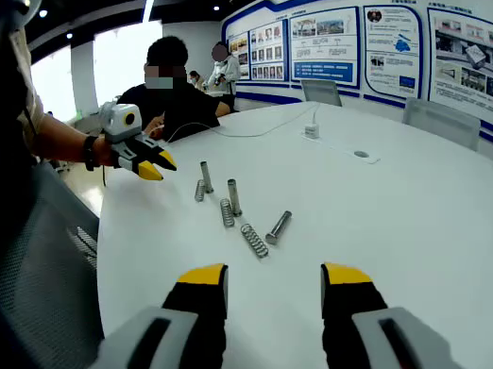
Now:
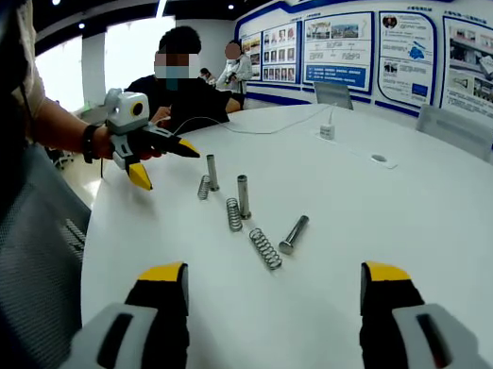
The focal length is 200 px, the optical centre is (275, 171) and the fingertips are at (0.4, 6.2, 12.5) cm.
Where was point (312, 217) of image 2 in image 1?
[295, 212]
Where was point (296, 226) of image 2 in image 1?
[280, 220]
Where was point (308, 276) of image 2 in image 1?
[292, 263]
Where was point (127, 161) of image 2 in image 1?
[135, 162]
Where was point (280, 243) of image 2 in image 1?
[267, 235]
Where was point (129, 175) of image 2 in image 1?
[139, 173]
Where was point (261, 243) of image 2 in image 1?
[250, 236]
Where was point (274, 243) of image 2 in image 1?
[261, 235]
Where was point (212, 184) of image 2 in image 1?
[207, 187]
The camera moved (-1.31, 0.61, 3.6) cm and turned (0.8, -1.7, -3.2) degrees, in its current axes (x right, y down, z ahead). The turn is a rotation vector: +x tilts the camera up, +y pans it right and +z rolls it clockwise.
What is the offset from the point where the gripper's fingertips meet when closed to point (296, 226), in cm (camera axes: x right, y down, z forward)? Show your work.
Match in image 1: (280, 220)
Lens distortion: small
Without the rotation = (280, 220) rotated by (-0.8, 1.7, 3.2) degrees = (283, 223)
Shift in x = 283 - 296 = -13 px
Pixels from centre = 283 - 275 = 8 px
Depth = (focal length * move right - pixels from centre * move ahead) / shift = (200 * (-1.31) - 8 * 3.6) / (-13) = (-262 - 28.8) / (-13) = -290.8 / (-13) = 22.4 cm
Right of the camera ≈ 2.4 cm
Down from the camera ≈ 6.4 cm
From the fingertips = (right, down, depth) - fingertips = (2.4, 6.4, 22.4) - (0.4, 6.2, 12.5) = (2.0, 0.2, 9.9) cm
Between the fingers? no
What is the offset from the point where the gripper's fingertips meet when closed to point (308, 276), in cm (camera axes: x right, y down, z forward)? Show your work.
Match in image 1: (292, 263)
Lens distortion: too large to triangulate
Depth ≈ 17.3 cm
Right of the camera ≈ 3.2 cm
Down from the camera ≈ 10.2 cm
From the fingertips = (right, down, depth) - fingertips = (3.2, 10.2, 17.3) - (0.4, 6.2, 12.5) = (2.8, 4.0, 4.8) cm
Between the fingers? no
